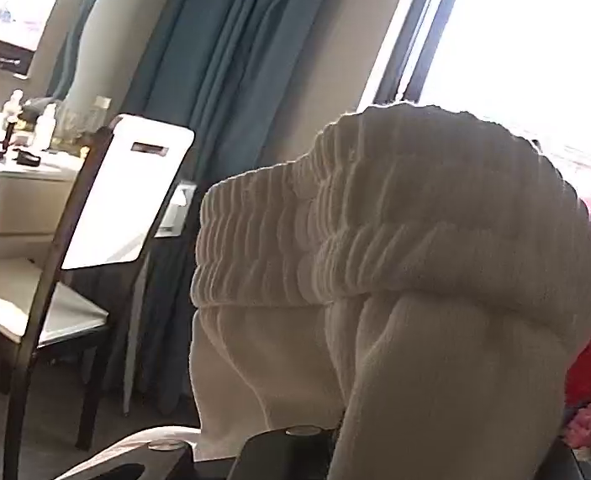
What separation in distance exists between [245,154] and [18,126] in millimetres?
697

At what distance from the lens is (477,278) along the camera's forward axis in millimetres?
90

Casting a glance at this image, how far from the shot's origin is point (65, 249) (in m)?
1.273

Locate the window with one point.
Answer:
(563,6)

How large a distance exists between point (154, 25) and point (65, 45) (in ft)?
1.384

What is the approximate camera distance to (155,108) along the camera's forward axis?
6.437 feet

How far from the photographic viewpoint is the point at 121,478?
0.288ft

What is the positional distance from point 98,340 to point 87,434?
0.994 ft

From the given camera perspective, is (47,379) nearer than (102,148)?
No

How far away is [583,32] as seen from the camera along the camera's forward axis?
5.434 ft

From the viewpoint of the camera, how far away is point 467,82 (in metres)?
1.834

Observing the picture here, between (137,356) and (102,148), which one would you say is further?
(137,356)

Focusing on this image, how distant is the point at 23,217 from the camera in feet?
4.221

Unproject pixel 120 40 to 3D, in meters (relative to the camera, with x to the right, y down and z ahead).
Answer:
(-0.576, -0.628, 1.892)

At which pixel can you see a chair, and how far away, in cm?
(100, 258), 143.1 cm

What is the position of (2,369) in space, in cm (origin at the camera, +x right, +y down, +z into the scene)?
(-92.7, 38.8, 178.4)

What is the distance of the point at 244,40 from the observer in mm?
1876

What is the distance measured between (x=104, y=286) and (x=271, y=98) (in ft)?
2.491
